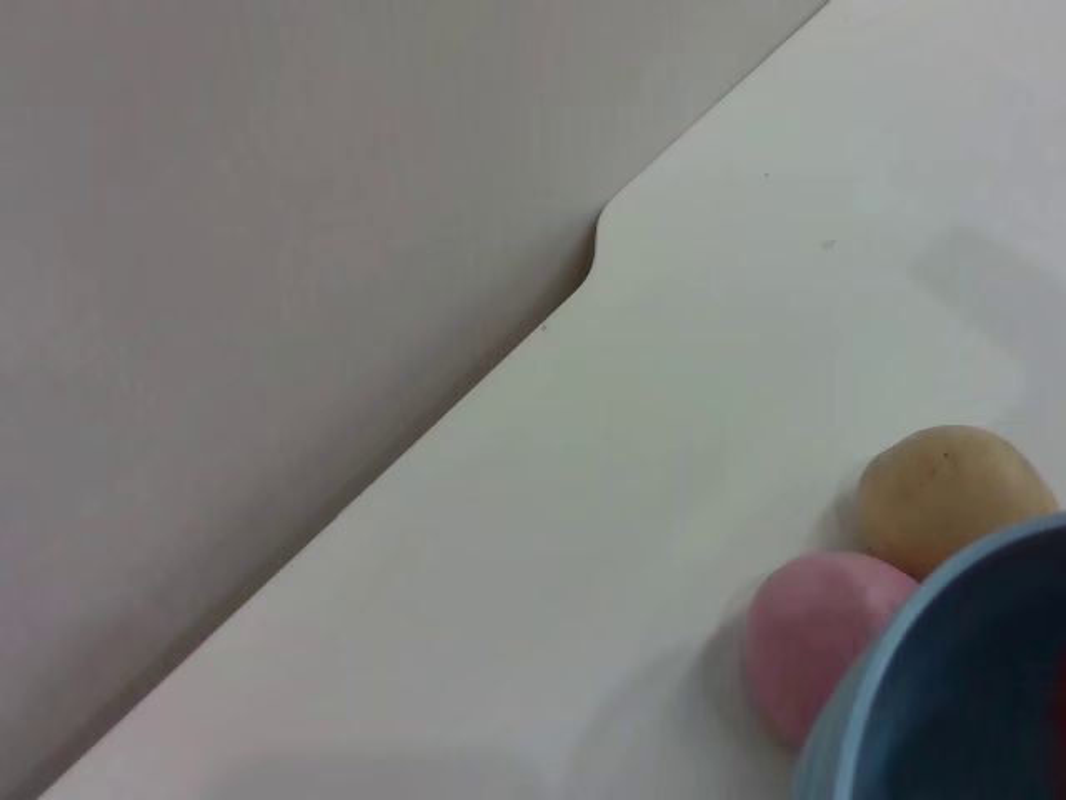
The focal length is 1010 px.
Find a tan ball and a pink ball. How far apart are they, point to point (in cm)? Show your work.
Tan ball: at (953, 484), depth ≈ 32.0 cm
Pink ball: at (826, 604), depth ≈ 29.8 cm
Offset in the image plane ≈ 5.7 cm
Depth offset = 32.0 - 29.8 = 2.2 cm
Straight-line distance = sqrt(offset in the image plane^2 + depth offset^2) = sqrt(5.7^2 + 2.2^2) = 6.1 cm
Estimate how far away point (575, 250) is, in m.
0.481
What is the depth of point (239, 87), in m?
0.286
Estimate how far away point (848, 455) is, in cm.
38.1
